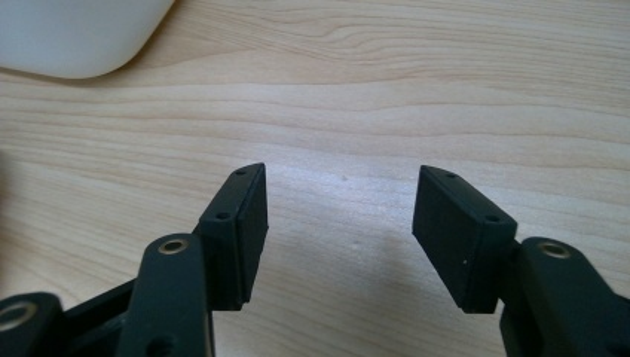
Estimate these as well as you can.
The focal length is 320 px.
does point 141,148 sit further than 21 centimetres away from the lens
no

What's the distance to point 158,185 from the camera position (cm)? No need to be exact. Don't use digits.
fourteen centimetres

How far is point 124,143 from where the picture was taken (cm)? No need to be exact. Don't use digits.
fifteen centimetres

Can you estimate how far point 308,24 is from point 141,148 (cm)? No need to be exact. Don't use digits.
eleven centimetres

